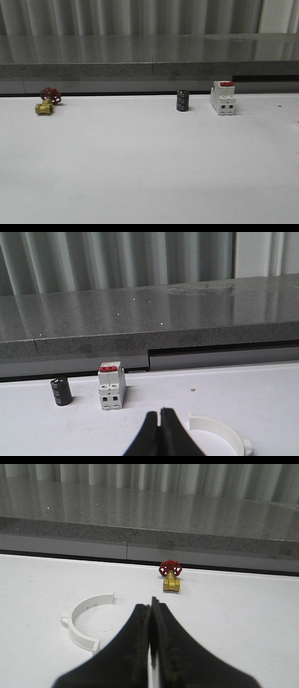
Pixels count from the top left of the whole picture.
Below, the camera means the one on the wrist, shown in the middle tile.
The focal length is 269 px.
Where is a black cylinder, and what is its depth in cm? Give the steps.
Location: (60, 392)
Endpoints: (57, 377), (65, 405)
Apparent size = sqrt((65 - 57)**2 + (405 - 377)**2) = 29 px
Actual size ~ 5.4 cm
Distance from the camera = focal length * actual size / apparent size = 269 * 5.4 / 29 = 50.1 cm
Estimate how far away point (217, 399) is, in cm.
48.1
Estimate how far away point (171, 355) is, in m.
0.593
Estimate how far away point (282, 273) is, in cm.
105.4
